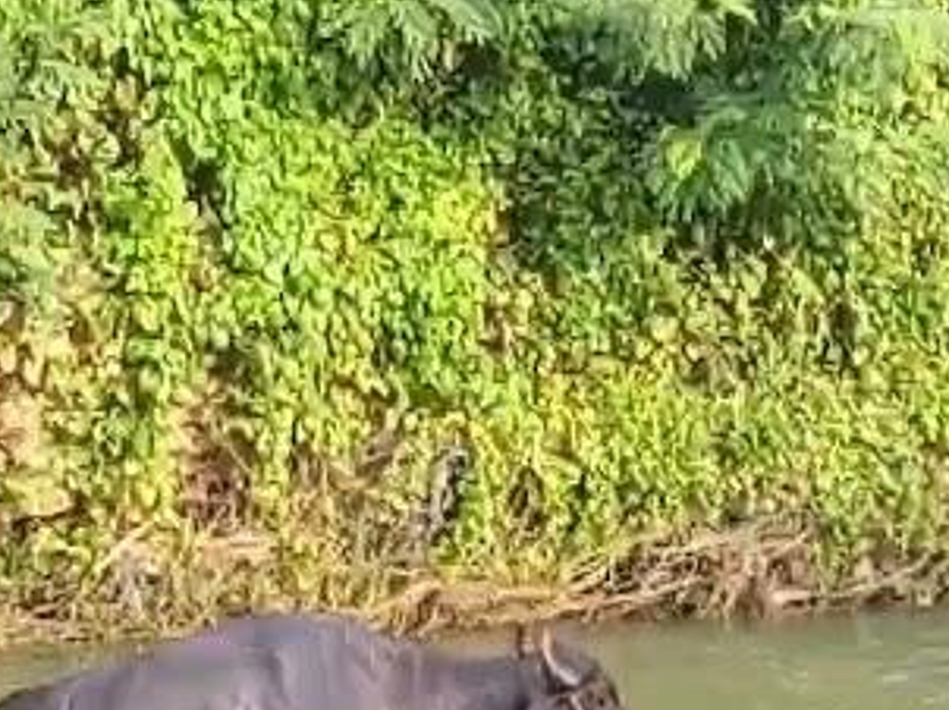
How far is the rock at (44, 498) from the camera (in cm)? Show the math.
Opposite edges: (14, 500), (74, 500)
Actual size ≈ 31.6 cm
Size in pixels = 74 − 14 = 60 px
Focal length ≈ 2610 px
Distance = focal length × actual size ÷ size in pixels = 2610 × 31.6 ÷ 60 = 1374.6 cm
